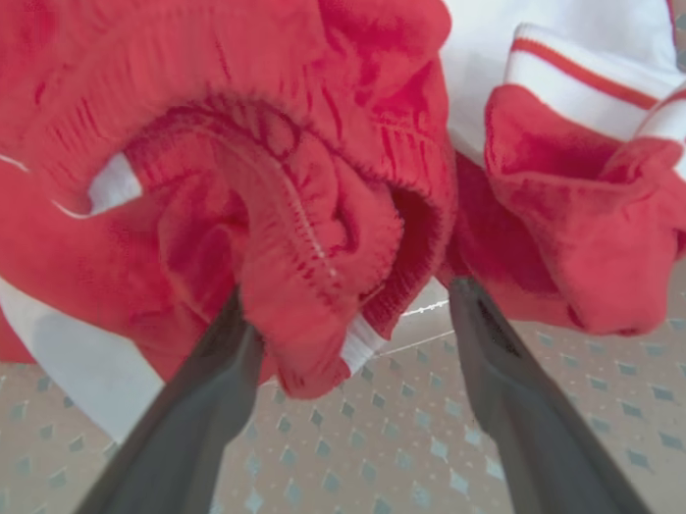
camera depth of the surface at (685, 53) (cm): 16.4
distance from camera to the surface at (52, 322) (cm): 13.9
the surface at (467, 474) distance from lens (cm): 14.1
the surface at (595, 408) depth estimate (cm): 14.9
